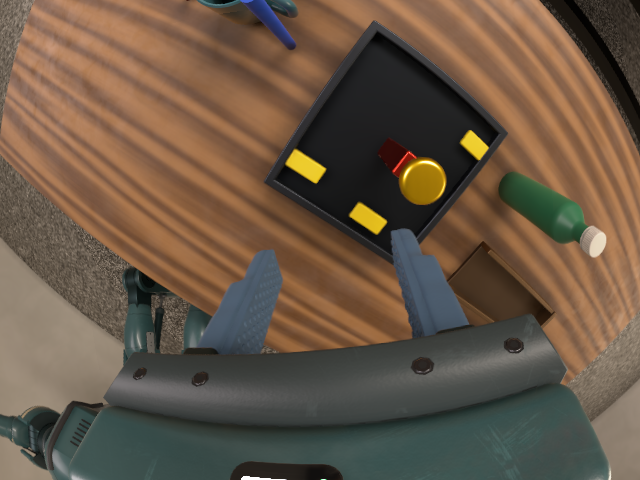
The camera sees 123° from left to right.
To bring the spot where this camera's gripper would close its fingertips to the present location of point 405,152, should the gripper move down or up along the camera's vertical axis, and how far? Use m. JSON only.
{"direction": "up", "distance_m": 0.075}

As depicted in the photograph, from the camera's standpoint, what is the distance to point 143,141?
0.352 metres

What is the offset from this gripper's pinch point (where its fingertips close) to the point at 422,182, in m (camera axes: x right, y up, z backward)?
(0.058, 0.045, -0.028)

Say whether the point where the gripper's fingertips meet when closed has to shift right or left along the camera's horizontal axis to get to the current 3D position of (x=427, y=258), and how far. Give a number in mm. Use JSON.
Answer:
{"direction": "right", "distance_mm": 35}

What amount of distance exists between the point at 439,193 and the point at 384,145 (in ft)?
0.411

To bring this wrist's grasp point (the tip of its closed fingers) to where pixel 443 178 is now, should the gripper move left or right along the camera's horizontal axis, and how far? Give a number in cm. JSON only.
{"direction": "right", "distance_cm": 7.2}

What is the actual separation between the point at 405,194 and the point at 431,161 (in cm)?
2.8

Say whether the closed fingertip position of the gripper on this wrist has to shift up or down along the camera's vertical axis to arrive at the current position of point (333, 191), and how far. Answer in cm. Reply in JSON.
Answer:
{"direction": "up", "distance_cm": 6.2}

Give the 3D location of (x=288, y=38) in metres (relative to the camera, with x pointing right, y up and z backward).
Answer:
(-0.031, 0.201, -0.249)

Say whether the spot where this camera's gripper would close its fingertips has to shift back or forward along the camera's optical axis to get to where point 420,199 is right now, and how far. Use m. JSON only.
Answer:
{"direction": "forward", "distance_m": 0.033}

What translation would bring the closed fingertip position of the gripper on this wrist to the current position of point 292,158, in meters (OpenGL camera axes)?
(-0.036, 0.094, -0.151)

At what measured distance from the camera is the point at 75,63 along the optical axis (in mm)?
294

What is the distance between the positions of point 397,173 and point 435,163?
0.149 feet

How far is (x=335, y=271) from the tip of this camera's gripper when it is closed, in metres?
0.274

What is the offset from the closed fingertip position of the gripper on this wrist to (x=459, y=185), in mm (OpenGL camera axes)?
(148, 69, -152)

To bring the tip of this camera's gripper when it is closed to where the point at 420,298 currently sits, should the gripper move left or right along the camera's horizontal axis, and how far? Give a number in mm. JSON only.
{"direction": "right", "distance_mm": 26}

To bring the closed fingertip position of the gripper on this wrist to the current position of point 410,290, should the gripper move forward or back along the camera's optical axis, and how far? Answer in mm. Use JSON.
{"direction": "back", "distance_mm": 53}

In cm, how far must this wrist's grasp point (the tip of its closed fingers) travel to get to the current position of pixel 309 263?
27.0

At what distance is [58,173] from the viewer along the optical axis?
14.77 inches

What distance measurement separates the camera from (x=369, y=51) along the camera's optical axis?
25.7 centimetres
